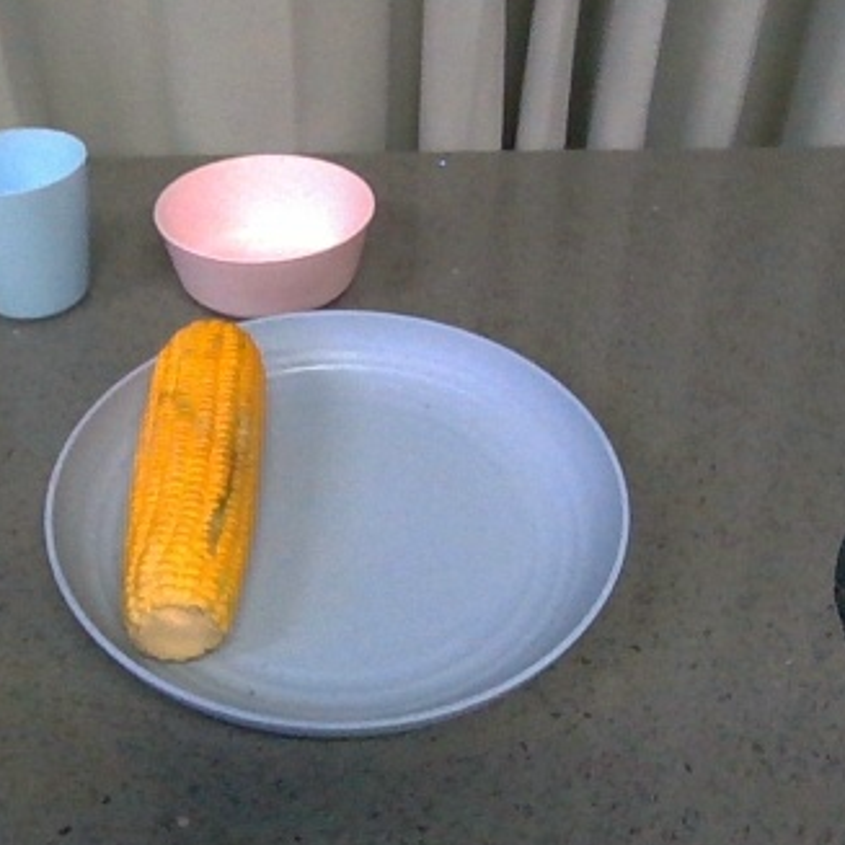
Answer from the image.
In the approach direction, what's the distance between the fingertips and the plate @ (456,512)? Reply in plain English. That'd be 24.6 centimeters.
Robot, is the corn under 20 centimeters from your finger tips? No
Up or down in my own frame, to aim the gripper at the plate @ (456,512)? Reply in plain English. It's down in the gripper's frame.
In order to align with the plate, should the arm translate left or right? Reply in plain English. I'm going with right.
